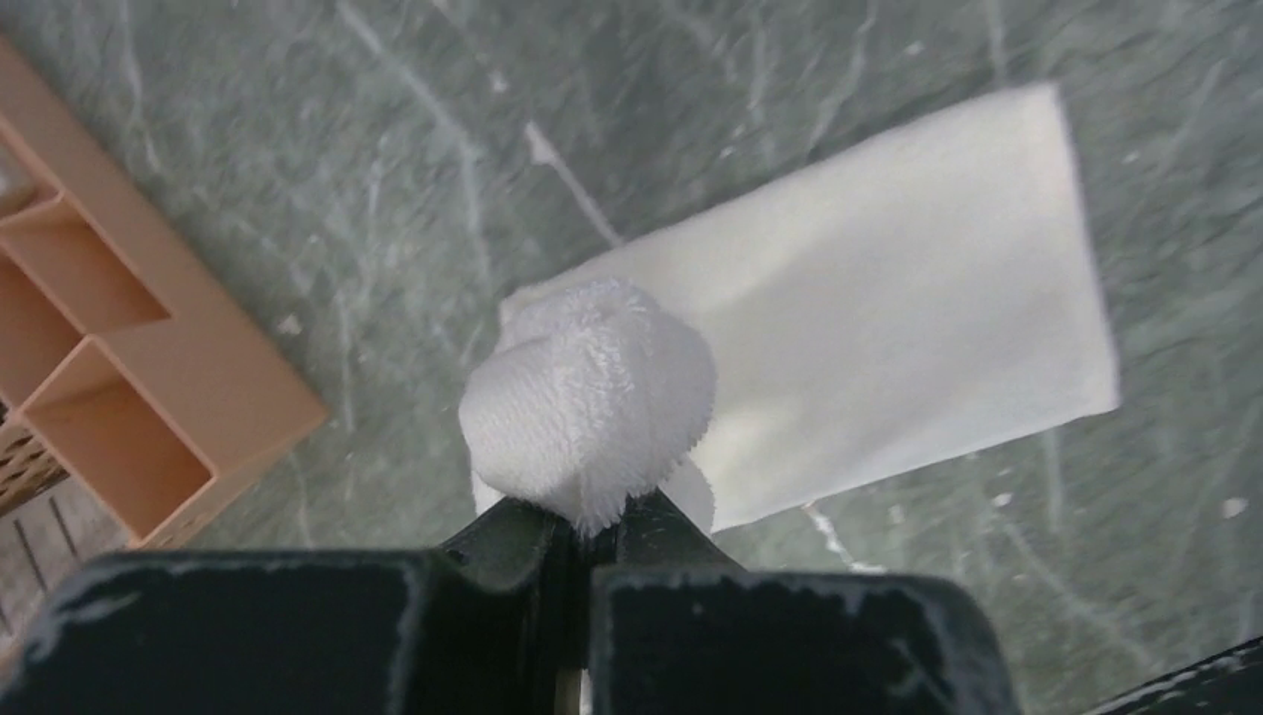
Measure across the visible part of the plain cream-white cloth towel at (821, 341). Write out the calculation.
Real span ≈ 15.9 cm
Endpoints: (773, 184), (866, 483)
Span in pixels = √((866 - 773)² + (483 - 184)²) = 313 px
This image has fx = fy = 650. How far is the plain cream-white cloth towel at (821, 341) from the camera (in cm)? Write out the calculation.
Distance from the camera = focal length × real span / span in pixels = 650 × 15.9 / 313 = 33.0 cm
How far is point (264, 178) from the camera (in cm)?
34.6
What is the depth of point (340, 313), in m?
0.359
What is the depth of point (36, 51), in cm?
34.6
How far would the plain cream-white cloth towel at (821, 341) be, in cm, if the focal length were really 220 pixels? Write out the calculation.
Distance from the camera = focal length × real span / span in pixels = 220 × 15.9 / 313 = 11.2 cm
